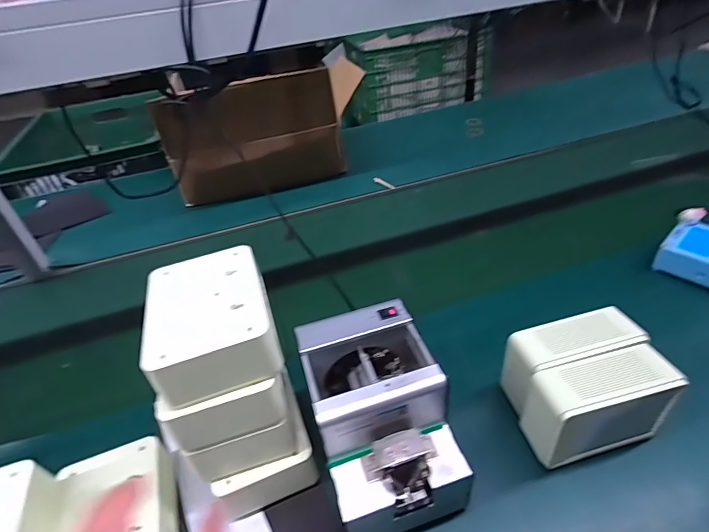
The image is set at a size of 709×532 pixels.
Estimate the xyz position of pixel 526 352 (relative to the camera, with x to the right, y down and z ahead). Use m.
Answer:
(0.185, 0.093, 0.445)

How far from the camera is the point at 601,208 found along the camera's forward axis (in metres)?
1.045

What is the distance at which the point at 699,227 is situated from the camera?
656 mm

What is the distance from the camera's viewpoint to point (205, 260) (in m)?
0.427

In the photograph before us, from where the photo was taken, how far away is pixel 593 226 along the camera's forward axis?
1.092 meters

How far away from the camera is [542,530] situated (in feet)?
1.306

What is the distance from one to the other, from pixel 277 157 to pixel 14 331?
639 millimetres

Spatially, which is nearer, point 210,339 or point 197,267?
point 210,339

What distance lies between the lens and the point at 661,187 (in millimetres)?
872

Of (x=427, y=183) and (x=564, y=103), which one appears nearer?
(x=427, y=183)

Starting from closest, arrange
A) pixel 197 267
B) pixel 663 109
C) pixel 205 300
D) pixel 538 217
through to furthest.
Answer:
pixel 205 300 < pixel 197 267 < pixel 663 109 < pixel 538 217

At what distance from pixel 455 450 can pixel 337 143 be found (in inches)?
30.12

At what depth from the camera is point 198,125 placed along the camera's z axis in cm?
89.8

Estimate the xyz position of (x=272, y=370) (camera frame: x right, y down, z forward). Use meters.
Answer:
(-0.071, 0.091, 0.361)

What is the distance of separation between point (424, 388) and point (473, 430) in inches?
5.57

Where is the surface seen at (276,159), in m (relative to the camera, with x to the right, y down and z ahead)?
(-0.186, -0.256, 0.987)

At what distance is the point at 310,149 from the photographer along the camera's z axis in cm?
98.7

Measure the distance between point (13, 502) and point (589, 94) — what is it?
128.3 cm

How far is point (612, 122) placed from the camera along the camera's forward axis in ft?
3.168

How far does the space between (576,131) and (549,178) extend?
0.137 metres

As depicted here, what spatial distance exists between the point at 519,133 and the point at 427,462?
120.2 centimetres

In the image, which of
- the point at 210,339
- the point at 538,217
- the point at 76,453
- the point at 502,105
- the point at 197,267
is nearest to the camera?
the point at 210,339

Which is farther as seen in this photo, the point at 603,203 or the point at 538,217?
the point at 538,217
